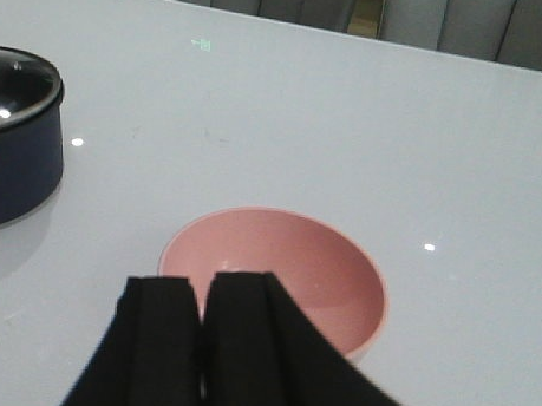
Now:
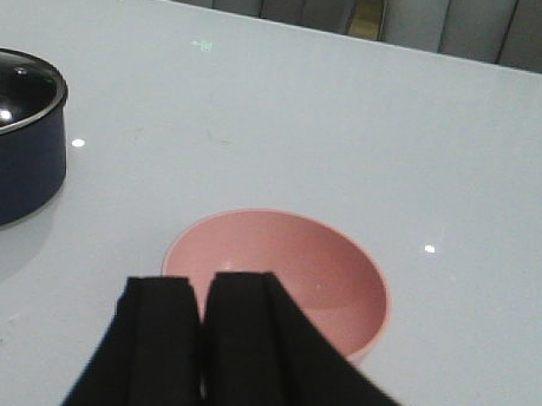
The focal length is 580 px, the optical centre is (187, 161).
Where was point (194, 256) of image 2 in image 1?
[192, 256]
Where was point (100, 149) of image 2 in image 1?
[99, 148]
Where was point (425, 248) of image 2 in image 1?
[425, 246]
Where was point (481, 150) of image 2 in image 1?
[480, 148]
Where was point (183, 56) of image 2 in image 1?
[181, 54]
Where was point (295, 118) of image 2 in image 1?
[294, 116]
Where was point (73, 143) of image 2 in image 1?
[73, 142]
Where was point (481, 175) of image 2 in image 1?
[480, 173]
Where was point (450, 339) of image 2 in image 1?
[449, 337]
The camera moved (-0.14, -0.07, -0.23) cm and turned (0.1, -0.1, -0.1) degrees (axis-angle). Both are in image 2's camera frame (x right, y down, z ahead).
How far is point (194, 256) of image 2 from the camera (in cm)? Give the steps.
Same point in image 1: (192, 256)
Lens distortion: small
With the camera's turn undone = (192, 256) rotated by (-0.1, 0.1, 0.1) degrees = (193, 257)
Disparity in x = 193 − 194 = -1 px, too small to triangulate
Depth ≈ 38.1 cm
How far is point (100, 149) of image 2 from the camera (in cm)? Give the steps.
Same point in image 1: (99, 148)
Lens distortion: small
With the camera's turn undone = (99, 148) rotated by (-0.1, 0.1, 0.1) degrees = (100, 149)
Disparity in x = 100 − 100 = 0 px, too small to triangulate
Depth ≈ 57.4 cm
